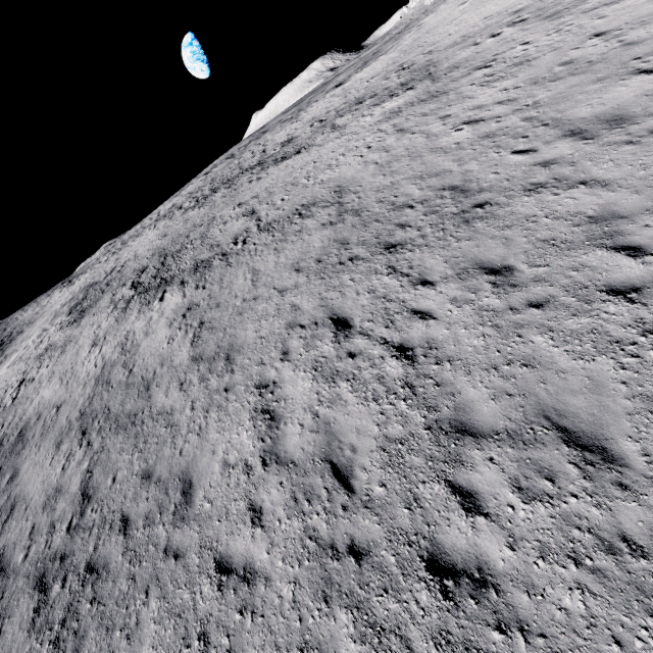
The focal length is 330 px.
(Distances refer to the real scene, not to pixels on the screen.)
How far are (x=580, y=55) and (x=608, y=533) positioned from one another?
15.3m

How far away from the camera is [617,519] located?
4.29m

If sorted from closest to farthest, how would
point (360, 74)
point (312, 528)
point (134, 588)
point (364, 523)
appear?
point (364, 523)
point (312, 528)
point (134, 588)
point (360, 74)

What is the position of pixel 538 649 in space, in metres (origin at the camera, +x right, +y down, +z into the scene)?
(2.54, 3.88, 3.92)

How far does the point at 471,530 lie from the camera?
4941 millimetres

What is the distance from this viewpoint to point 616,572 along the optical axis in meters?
4.01

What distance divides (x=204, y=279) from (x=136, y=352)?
15.7ft

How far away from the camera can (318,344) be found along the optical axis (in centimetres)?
919

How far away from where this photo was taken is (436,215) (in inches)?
405

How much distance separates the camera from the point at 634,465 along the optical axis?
454 centimetres

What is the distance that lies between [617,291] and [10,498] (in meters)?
19.0

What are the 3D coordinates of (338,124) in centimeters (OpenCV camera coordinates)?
(85, -1451, 2352)

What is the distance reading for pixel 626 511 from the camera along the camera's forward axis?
4.30 meters

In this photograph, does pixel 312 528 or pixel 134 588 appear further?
pixel 134 588

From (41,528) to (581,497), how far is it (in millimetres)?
13627

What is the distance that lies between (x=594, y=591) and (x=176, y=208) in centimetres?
5107

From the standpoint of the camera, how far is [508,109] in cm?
1195

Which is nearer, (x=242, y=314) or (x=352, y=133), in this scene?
(x=242, y=314)

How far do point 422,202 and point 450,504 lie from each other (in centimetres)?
930

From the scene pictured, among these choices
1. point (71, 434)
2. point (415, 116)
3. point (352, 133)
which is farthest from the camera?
point (352, 133)

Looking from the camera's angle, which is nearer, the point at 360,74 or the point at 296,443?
the point at 296,443

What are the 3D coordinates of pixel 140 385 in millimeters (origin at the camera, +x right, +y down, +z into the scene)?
(-7249, 2284, 12711)

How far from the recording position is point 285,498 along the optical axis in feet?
21.9
